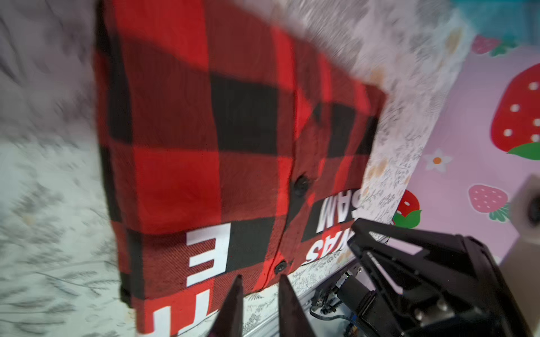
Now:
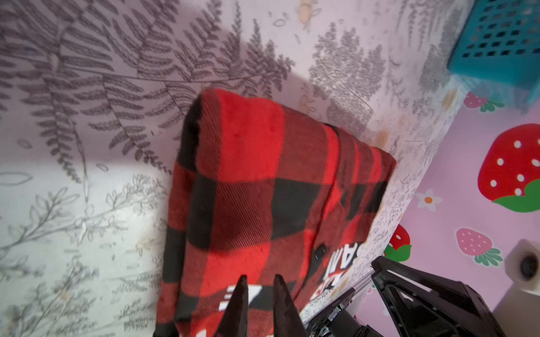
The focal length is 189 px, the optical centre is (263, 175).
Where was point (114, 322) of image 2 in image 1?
[93, 259]
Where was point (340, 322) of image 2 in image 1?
[348, 288]
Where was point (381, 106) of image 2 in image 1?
[371, 37]
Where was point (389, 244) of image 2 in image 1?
[397, 212]
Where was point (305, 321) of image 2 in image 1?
[310, 289]
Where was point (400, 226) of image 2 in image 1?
[408, 191]
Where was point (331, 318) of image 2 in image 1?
[339, 285]
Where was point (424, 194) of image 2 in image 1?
[433, 155]
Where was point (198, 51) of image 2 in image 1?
out of view
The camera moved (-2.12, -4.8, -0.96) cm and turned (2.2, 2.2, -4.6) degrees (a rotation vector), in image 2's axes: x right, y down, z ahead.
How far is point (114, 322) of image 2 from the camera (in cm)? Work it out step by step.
Same point in image 1: (93, 259)
Lens distortion: small, but non-square pixels can throw off triangulation
Depth by eye ≈ 13.3 cm
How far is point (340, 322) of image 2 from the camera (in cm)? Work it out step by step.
Same point in image 1: (348, 288)
Lens distortion: small, but non-square pixels can throw off triangulation
Depth by eye ≈ 44.8 cm
